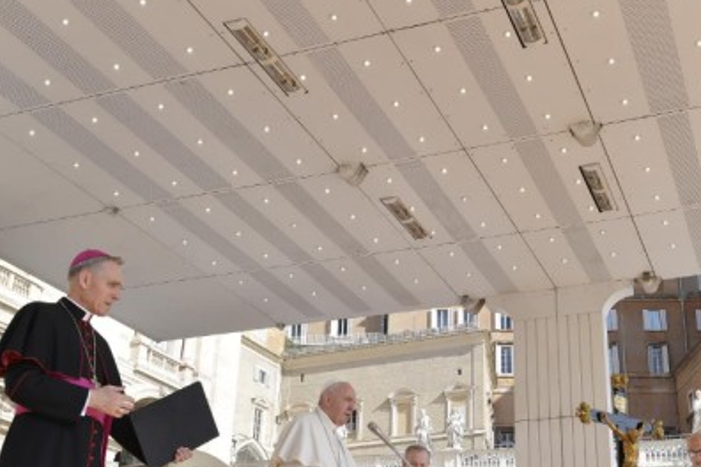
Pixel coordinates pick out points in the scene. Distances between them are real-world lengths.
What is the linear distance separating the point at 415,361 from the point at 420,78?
30973 millimetres

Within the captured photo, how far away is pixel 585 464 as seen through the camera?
7397mm

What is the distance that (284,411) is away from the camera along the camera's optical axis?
36403 millimetres

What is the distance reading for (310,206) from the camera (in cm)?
699

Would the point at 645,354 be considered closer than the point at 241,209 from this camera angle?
No

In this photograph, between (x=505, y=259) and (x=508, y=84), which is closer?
(x=508, y=84)

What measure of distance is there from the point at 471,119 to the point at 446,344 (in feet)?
99.1

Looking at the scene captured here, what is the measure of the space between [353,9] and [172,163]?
209 cm

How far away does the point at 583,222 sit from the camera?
273 inches

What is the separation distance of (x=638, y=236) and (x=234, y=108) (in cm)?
329

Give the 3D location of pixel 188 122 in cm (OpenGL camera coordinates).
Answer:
(-102, 70, -610)

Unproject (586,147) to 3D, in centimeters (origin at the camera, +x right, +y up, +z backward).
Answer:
(156, 57, -598)

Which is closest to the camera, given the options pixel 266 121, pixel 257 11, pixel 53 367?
pixel 53 367

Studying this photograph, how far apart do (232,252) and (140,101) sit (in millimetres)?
2081

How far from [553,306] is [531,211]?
1.53 m

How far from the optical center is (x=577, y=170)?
6.25 m

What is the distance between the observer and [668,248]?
7.25 meters

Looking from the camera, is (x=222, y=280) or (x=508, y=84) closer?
(x=508, y=84)

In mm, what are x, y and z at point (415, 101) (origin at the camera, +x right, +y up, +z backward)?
(405, 806, -5693)

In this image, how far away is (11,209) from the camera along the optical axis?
7.25 m

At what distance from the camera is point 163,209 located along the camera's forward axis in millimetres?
7163

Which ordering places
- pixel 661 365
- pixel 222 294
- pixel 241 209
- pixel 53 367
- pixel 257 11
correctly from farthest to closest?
1. pixel 661 365
2. pixel 222 294
3. pixel 241 209
4. pixel 257 11
5. pixel 53 367

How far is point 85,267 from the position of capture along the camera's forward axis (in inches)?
157
